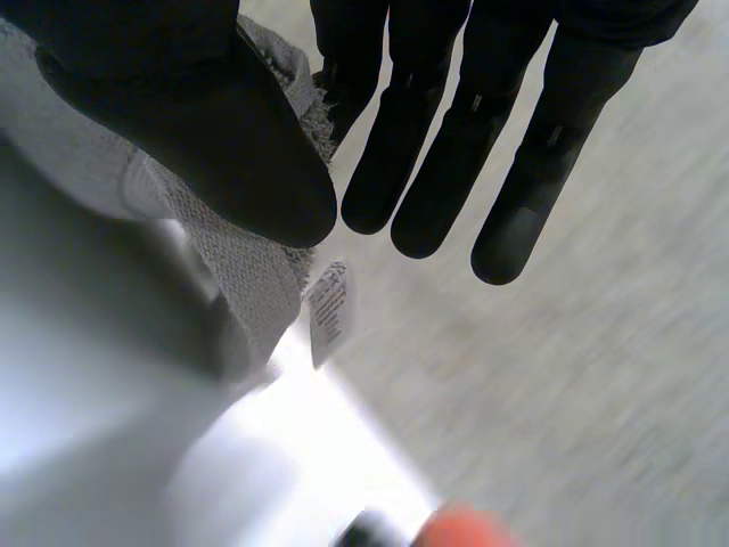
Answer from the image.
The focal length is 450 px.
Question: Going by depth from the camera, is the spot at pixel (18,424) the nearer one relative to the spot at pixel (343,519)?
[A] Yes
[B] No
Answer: A

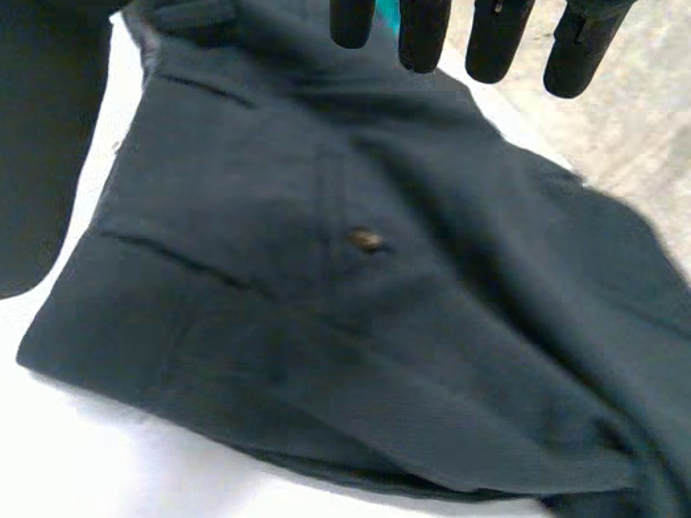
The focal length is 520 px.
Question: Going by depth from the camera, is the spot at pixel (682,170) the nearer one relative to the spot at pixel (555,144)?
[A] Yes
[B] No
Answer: A

